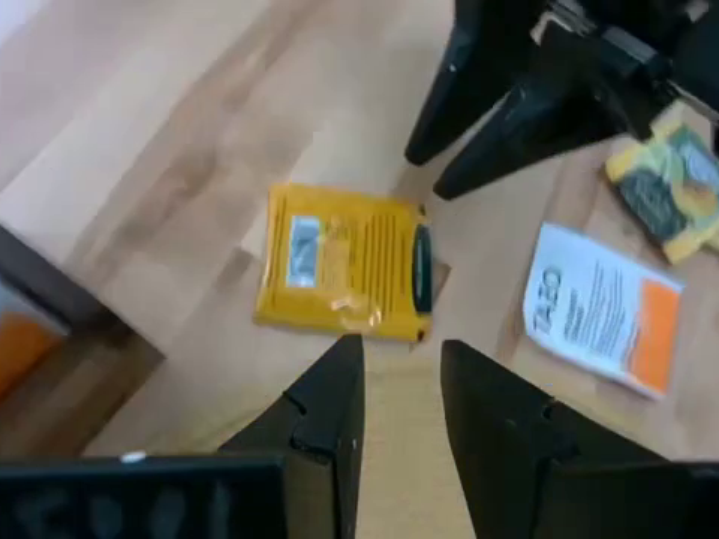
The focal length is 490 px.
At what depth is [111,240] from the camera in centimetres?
19.5

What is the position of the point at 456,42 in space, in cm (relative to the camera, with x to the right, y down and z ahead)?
(3.9, -9.2, 19.6)

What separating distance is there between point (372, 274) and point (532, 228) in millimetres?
92

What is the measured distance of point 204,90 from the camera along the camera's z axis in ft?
0.737

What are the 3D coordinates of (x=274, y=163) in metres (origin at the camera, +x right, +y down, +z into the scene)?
(-0.039, -0.048, 0.222)

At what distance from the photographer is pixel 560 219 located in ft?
0.823

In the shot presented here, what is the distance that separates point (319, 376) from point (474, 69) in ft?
0.531

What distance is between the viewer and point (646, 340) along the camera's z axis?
0.774 ft

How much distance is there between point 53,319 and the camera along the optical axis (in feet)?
0.544

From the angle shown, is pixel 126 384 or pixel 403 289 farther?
pixel 403 289

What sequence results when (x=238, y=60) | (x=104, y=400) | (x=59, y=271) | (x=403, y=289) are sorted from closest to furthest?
1. (x=59, y=271)
2. (x=104, y=400)
3. (x=403, y=289)
4. (x=238, y=60)

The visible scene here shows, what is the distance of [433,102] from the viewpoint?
0.203 m

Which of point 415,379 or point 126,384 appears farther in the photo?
point 415,379

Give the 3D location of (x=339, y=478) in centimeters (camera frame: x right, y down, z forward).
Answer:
(-0.3, 2.8, 6.6)

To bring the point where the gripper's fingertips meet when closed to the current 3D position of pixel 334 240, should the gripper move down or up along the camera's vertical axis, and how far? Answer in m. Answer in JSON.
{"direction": "up", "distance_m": 0.033}

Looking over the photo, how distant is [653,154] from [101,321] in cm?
29.1

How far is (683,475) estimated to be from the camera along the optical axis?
37 mm

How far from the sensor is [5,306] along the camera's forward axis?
15.1 centimetres

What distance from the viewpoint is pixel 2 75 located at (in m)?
0.204

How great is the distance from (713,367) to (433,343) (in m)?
0.155

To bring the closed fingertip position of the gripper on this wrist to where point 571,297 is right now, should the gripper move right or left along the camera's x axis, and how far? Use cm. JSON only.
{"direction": "right", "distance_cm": 9.2}

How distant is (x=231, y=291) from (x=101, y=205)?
63mm

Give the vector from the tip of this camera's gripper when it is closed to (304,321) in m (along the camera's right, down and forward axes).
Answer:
(-0.034, 0.001, 0.090)

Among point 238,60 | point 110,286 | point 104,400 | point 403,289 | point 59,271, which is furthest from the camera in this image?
point 238,60

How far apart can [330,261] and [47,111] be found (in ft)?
0.443

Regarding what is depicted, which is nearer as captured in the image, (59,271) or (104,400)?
(59,271)

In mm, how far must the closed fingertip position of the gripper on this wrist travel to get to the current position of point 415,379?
101
